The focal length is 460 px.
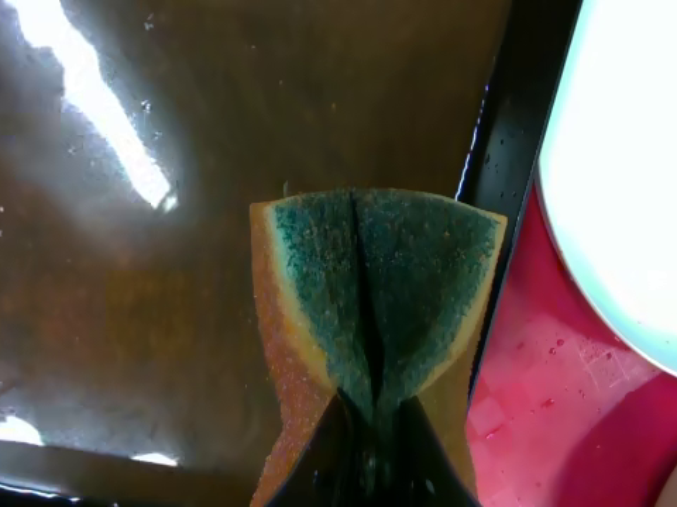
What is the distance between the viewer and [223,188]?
152 millimetres

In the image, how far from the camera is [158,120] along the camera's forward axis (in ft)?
0.488

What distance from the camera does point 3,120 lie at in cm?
14.6

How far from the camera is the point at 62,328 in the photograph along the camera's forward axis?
0.499ft

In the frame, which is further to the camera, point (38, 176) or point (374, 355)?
point (38, 176)

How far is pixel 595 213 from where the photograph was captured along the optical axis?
15.7cm

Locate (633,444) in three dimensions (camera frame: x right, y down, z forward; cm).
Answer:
(11.8, 7.6, 17.1)

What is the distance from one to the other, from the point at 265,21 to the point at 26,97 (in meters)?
0.076

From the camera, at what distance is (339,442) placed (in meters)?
0.067

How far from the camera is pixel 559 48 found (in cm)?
12.2

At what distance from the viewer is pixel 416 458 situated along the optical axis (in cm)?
6.2

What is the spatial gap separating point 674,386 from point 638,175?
0.086 m

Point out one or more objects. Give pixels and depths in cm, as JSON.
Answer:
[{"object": "black tray", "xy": [137, 211], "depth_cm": 15.1}, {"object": "sponge", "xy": [377, 289], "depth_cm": 9.5}]

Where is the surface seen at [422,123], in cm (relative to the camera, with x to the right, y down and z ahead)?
(2.9, -4.4, 15.3)

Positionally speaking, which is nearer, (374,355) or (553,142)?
(374,355)

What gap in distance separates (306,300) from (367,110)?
0.082 metres

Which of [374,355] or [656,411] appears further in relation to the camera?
[656,411]

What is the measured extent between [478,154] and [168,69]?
0.340 ft
